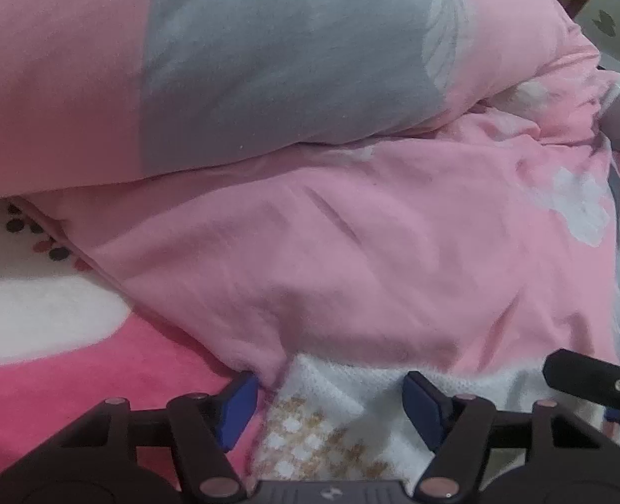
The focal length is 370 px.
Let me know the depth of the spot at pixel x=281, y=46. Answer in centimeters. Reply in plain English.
Seen from the camera, the spot at pixel x=281, y=46 lies at a depth of 10.7 cm.
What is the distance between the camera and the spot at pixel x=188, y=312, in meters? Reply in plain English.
The spot at pixel x=188, y=312 appears at a camera distance of 0.146 m.
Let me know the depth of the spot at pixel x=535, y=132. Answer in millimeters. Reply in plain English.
The camera is separated from the spot at pixel x=535, y=132 by 275 mm.
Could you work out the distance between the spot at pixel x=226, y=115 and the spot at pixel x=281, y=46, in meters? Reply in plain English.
A string stretched from the spot at pixel x=226, y=115 to the spot at pixel x=281, y=46 would measure 0.030 m.
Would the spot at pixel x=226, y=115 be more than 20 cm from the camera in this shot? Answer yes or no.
No
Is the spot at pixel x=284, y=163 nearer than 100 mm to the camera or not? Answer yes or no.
No
